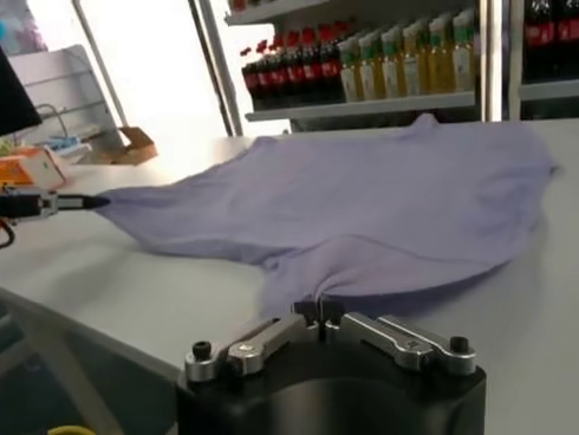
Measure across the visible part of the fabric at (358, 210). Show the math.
Real size: about 49.5 cm
Edges: (141, 242), (547, 184)
Size in pixels = sqrt((547 - 141)^2 + (242 - 184)^2) = 410 px
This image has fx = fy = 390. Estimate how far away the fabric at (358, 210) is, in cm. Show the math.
Depth = focal length * real size / size in pixels = 390 * 49.5 / 410 = 47.1 cm
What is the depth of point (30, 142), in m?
2.855
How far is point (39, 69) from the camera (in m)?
2.890
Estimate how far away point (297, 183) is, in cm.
57.9
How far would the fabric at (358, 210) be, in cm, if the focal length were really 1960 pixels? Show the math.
Depth = focal length * real size / size in pixels = 1960 * 49.5 / 410 = 236.6 cm
